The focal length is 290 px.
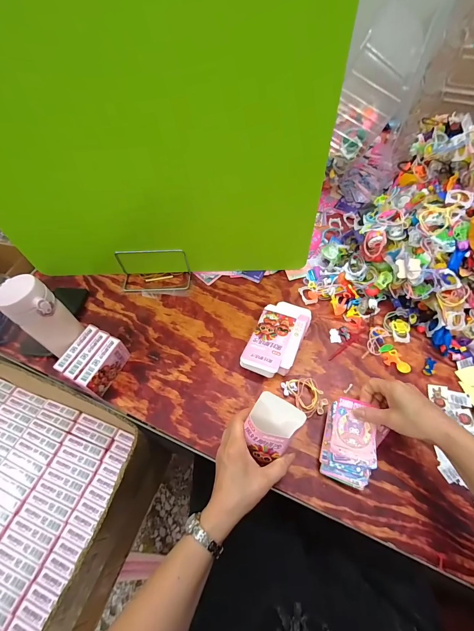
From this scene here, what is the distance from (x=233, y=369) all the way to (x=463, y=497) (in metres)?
0.380

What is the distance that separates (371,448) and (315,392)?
0.364 ft

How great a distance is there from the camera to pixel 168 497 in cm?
96.9

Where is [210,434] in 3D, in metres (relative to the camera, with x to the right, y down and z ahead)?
(-0.043, 0.194, 0.480)

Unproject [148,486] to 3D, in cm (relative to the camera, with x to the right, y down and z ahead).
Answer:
(-16.5, 31.8, 54.7)

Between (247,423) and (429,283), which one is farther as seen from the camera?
(429,283)

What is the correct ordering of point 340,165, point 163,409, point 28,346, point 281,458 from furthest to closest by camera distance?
point 340,165 > point 28,346 > point 163,409 > point 281,458

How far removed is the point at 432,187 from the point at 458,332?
276mm

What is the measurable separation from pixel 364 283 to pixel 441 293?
129 millimetres

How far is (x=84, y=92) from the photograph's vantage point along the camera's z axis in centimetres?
54.0

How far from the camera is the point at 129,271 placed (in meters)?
0.677

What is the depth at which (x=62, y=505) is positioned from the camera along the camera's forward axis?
0.535 meters

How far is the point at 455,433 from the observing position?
1.187 ft

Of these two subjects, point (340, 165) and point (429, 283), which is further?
point (340, 165)

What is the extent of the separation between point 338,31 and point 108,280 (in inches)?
23.03

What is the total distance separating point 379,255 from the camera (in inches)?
22.66

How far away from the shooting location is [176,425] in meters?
0.492

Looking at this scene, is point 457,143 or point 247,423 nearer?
point 247,423

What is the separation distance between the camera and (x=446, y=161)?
54.5cm

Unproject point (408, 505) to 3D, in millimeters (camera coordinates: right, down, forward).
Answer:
(240, 265, 411)

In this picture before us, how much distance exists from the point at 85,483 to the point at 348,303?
2.009ft

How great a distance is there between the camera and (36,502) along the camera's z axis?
0.547 metres

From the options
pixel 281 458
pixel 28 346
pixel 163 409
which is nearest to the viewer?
pixel 281 458
